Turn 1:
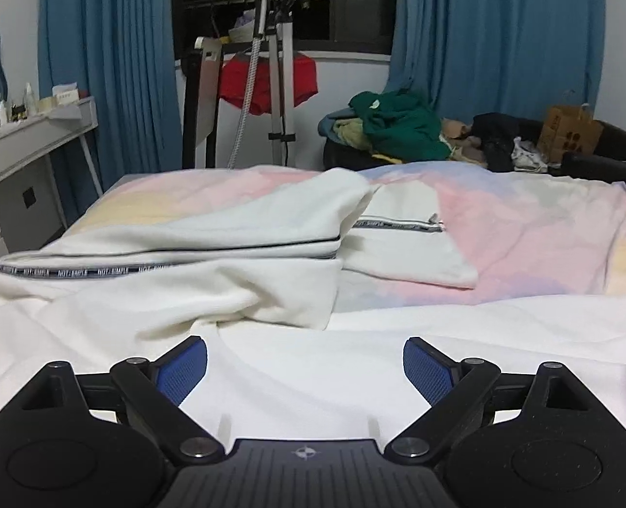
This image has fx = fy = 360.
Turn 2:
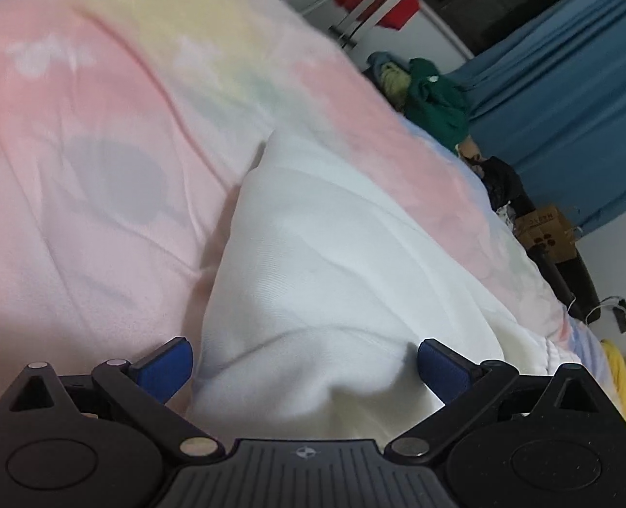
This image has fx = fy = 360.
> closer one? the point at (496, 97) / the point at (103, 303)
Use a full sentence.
Of the point at (496, 97) and the point at (103, 303), the camera is closer to the point at (103, 303).
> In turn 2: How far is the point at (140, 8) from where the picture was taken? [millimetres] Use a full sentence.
The picture puts the point at (140, 8) at a depth of 300 mm.
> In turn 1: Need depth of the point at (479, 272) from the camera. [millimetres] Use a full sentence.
The z-distance from the camera to the point at (479, 272) is 443 mm.
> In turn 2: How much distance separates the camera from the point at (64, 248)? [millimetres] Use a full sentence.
As far as I can tell, the point at (64, 248) is 160 mm from the camera.
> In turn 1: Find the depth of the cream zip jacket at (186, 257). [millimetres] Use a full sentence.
The distance between the lens and the cream zip jacket at (186, 257) is 352 mm.
